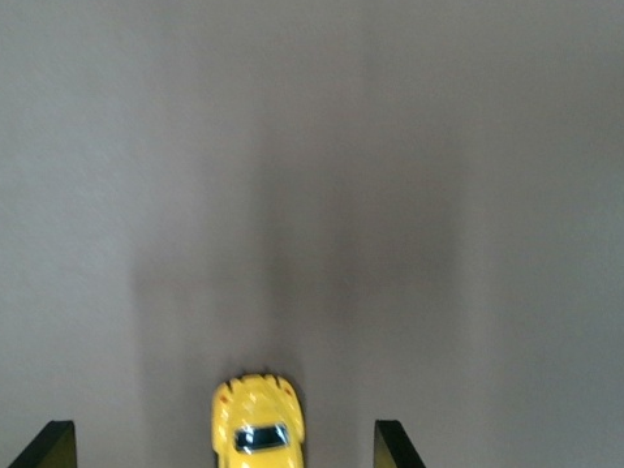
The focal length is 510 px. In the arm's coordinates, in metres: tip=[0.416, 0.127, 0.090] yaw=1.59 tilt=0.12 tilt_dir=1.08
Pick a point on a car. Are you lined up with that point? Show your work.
Car: at (262, 462)
Spot straight below the gripper: (219, 339)
Error right in the picture ≈ 0.016 m
Error up in the picture ≈ -0.045 m
Picture right, in the arm's axes = (cos(yaw), sin(yaw)) = (cos(1.59), sin(1.59)) = (-0.019, 1.000)
Picture up, in the arm's axes = (-sin(yaw), cos(yaw)) = (-1.000, -0.019)
Move = error right * picture right + error up * picture up = 0.016 * (-0.019, 1.000) + (-0.045) * (-1.000, -0.019) = (0.045, 0.017) m
Goal = tip + move = (0.416, 0.127) + (0.045, 0.017) = (0.461, 0.144) m
Distance to move = sqrt(0.045^2 + 0.017^2) = 0.048 m
Lined up (within 0.02 m)? 0.048 >= 0.02, so no
